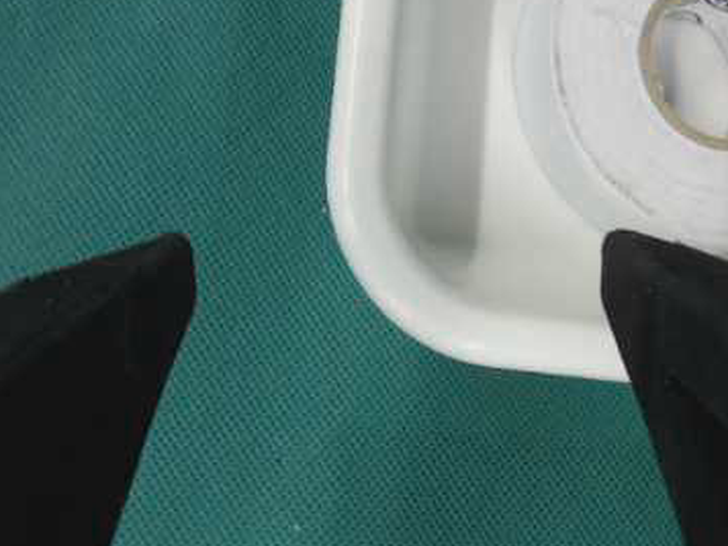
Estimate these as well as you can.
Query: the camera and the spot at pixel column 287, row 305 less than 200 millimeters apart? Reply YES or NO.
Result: NO
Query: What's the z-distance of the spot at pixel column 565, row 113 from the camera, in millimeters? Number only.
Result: 256
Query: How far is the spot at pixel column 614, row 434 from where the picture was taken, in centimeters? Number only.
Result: 26.9
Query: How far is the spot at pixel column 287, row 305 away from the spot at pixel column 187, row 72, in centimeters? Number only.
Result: 4.9
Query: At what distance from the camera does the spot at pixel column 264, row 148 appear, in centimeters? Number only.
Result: 25.9
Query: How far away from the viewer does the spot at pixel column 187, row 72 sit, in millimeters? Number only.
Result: 258
